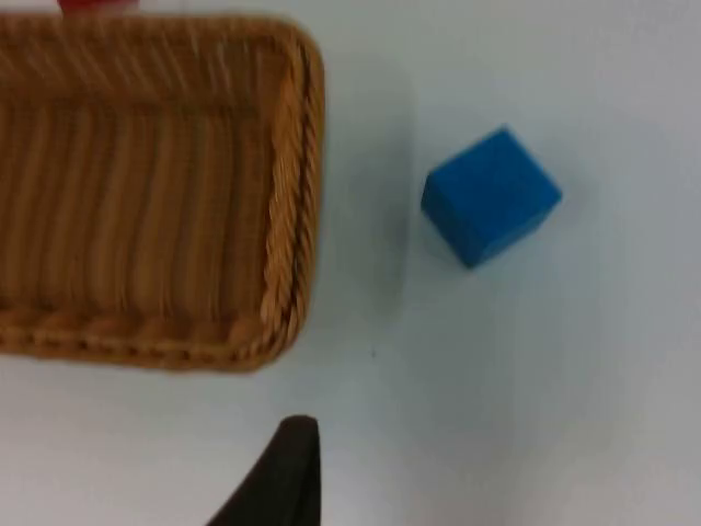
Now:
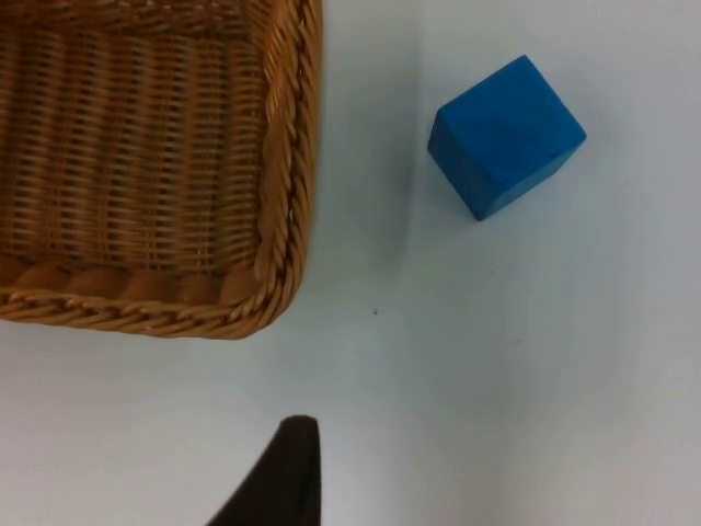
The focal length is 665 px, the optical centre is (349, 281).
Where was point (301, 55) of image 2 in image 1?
[306, 128]
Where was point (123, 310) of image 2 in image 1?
[139, 348]
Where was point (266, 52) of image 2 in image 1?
[274, 123]
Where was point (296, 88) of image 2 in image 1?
[300, 154]
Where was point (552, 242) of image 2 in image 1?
[537, 291]
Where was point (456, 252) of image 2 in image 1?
[448, 301]
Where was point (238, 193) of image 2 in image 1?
[246, 247]
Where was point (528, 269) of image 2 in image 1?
[516, 316]
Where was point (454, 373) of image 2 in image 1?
[448, 414]
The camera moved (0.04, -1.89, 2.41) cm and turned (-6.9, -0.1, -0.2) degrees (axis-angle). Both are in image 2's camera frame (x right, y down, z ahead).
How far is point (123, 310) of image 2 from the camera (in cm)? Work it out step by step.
Same point in image 1: (139, 348)
Lens distortion: small
Corrected for the turn = (139, 348) rotated by (6.9, 0.1, 0.2) degrees = (141, 267)
Shift in y = 267 − 310 = -43 px
Pixels from centre = 267 − 281 = -14 px
Depth = (focal length × move down − pixels from centre × move ahead) / shift = (665 × (-1.89) − (-14) × 2.41) / (-43) = (-1256.85 − (-33.74)) / (-43) = -1223.11 / (-43) = 28.4 cm
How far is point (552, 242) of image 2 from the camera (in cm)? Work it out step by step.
Same point in image 1: (537, 291)
Lens distortion: small
Corrected for the turn = (537, 291) rotated by (6.9, 0.1, 0.2) degrees = (539, 211)
Shift in y = 211 − 242 = -31 px
Pixels from centre = 211 − 281 = -70 px
Depth = (focal length × move down − pixels from centre × move ahead) / shift = (665 × (-1.89) − (-70) × 2.41) / (-31) = (-1256.85 − (-168.7)) / (-31) = -1088.15 / (-31) = 35.1 cm
